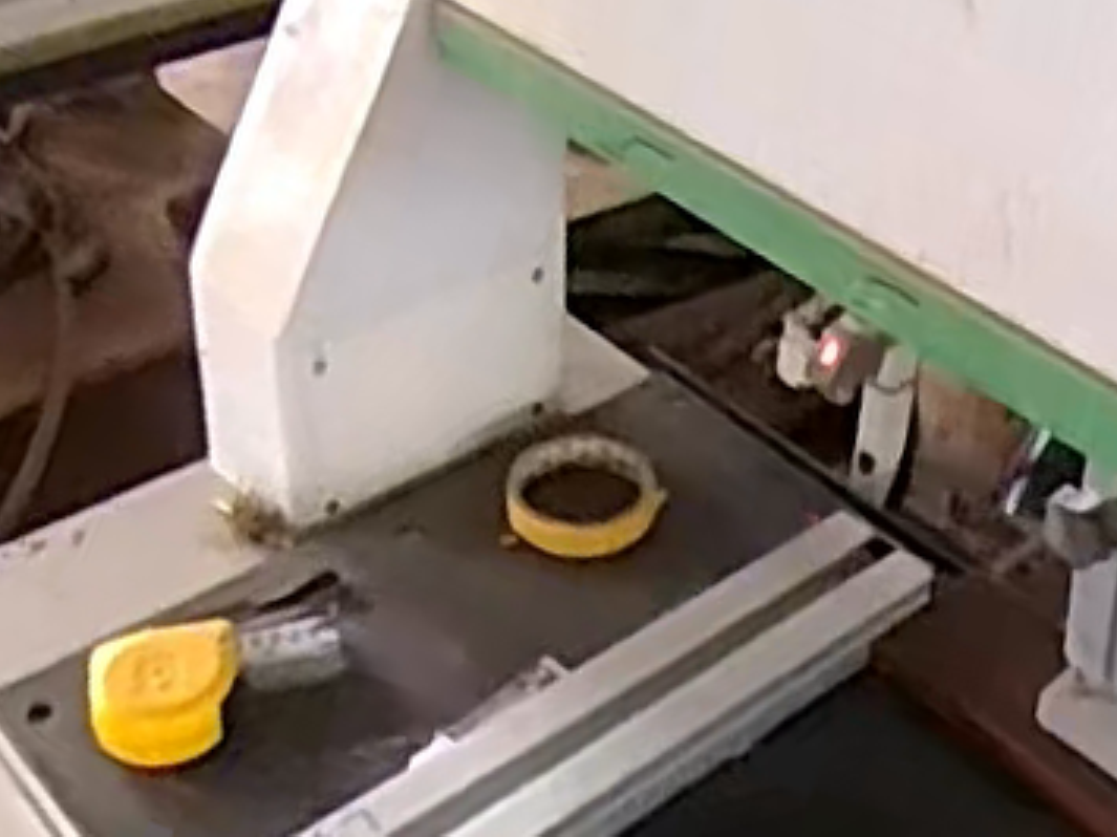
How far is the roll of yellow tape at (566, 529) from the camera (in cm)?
104.7
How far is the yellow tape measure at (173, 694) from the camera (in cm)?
87.7
